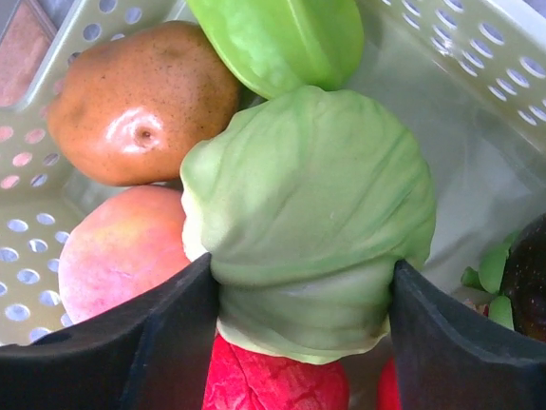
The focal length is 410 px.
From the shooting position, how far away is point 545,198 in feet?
0.560

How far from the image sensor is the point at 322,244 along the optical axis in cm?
11.7

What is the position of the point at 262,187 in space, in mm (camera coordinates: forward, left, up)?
(120, 3, 5)

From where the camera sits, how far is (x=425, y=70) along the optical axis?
0.591ft

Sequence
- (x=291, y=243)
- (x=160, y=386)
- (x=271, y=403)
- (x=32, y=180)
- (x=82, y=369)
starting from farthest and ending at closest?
1. (x=32, y=180)
2. (x=271, y=403)
3. (x=291, y=243)
4. (x=160, y=386)
5. (x=82, y=369)

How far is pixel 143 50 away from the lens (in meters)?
0.175

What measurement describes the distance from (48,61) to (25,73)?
0.067 meters

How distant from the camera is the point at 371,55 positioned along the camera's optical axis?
18.8 cm

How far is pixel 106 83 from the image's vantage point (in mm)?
177

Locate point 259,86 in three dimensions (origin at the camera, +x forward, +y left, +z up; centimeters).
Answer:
(16.2, 0.5, 4.6)

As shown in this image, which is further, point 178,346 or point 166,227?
point 166,227

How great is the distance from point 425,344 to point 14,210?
220mm

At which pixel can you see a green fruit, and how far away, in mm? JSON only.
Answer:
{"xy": [281, 28], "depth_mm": 152}

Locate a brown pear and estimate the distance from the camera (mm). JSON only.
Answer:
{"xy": [138, 104], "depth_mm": 174}

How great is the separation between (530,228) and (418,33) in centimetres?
9.2

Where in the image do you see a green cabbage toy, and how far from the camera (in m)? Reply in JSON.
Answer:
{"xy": [310, 193], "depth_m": 0.119}

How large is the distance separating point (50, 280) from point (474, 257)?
0.205 meters

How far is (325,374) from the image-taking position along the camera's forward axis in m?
0.169

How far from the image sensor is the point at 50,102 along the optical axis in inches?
7.89

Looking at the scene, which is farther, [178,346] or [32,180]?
[32,180]
